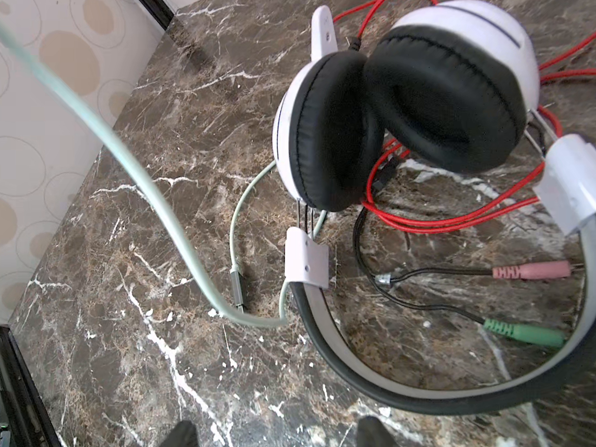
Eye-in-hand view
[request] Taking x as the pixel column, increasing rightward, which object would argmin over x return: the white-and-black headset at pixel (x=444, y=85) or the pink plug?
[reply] the white-and-black headset
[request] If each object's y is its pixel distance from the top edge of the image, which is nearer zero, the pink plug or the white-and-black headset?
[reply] the white-and-black headset
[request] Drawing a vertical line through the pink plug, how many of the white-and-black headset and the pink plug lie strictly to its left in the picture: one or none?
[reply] one
